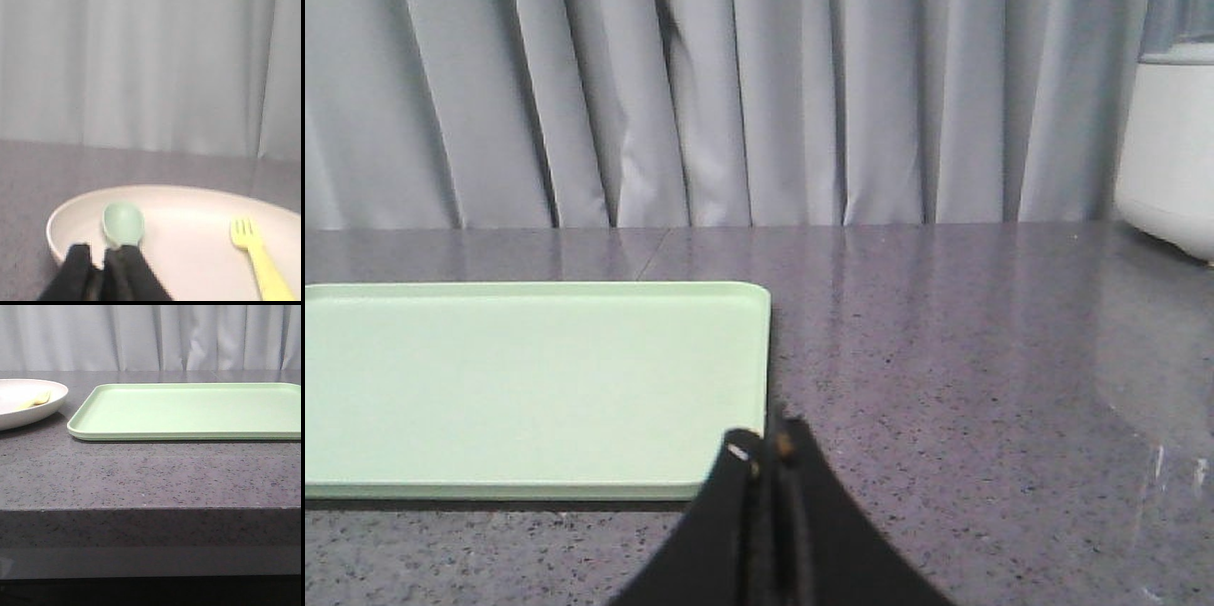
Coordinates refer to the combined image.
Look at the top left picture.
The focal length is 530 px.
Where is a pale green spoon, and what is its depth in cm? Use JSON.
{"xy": [124, 223], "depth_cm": 44.0}
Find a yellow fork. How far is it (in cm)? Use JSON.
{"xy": [263, 270], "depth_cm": 38.7}
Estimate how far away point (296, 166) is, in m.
0.755
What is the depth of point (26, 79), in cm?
76.1
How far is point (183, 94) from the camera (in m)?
0.767
